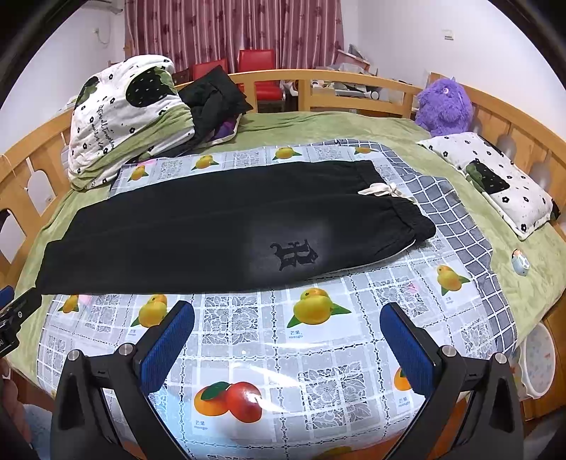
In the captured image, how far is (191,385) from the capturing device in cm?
20.9

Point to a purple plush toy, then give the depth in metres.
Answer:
(444, 106), 0.748 metres

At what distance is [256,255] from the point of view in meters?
0.341

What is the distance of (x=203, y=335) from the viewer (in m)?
0.261

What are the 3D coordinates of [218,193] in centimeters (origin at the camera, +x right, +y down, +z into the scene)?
(-15.7, -10.9, 47.4)

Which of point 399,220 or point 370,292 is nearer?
point 370,292

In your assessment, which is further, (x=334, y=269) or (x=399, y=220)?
(x=399, y=220)

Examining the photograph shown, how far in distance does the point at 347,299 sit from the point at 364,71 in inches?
85.26

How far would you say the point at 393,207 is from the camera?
1.294ft

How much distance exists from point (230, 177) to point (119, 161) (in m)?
0.497

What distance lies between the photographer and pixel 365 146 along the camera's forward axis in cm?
63.8

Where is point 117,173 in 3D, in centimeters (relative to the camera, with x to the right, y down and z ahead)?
(-63.2, -25.1, 60.4)

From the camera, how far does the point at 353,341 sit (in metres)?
0.252

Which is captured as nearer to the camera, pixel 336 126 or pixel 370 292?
pixel 370 292

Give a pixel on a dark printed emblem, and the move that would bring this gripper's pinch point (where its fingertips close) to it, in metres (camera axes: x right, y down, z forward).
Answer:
[294,258], offset (0.009, -0.010, 0.207)

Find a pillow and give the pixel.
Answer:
(495, 180)

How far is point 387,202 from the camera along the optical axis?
40.4 cm

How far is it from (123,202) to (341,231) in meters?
0.569

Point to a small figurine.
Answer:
(520, 262)

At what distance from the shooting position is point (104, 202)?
1.621 ft

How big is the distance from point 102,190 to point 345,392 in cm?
93.6
